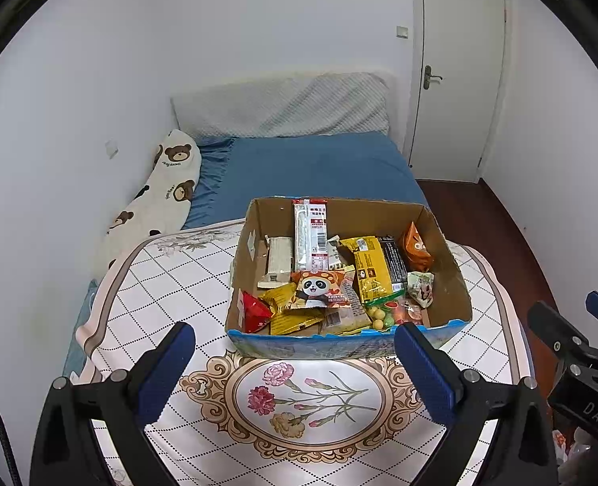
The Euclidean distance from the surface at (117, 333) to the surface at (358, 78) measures 178cm.
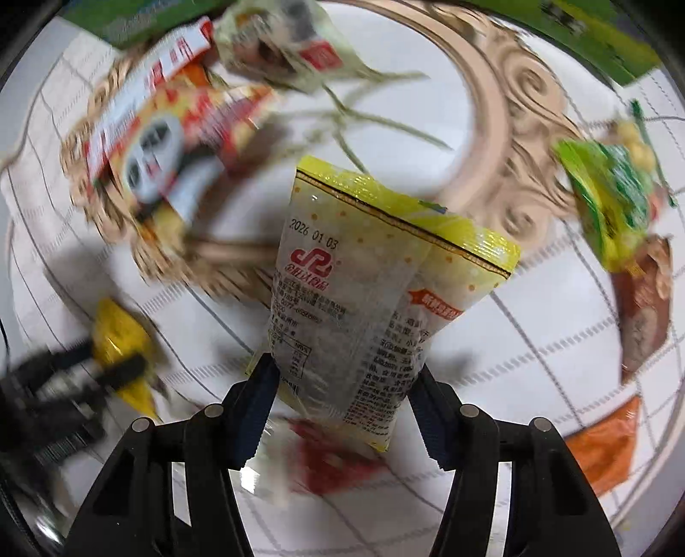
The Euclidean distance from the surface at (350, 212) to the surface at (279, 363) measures 7cm.
